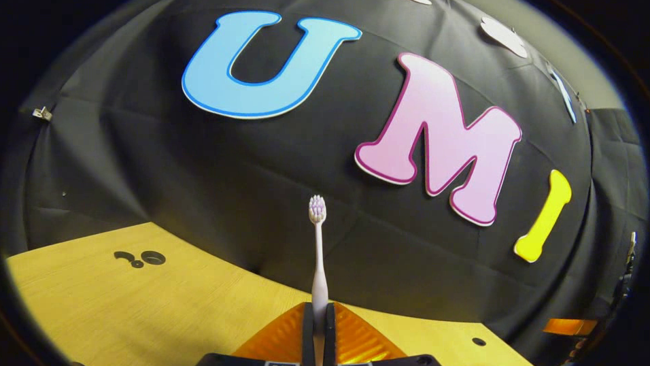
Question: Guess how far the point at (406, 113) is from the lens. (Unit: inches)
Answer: 14.3 in

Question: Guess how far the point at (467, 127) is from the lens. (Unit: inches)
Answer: 14.3 in

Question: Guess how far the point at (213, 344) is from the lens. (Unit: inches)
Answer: 6.9 in

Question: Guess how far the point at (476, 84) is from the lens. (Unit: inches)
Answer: 13.9 in

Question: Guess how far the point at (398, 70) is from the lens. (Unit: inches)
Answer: 14.0 in

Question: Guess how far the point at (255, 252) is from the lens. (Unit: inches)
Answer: 16.4 in

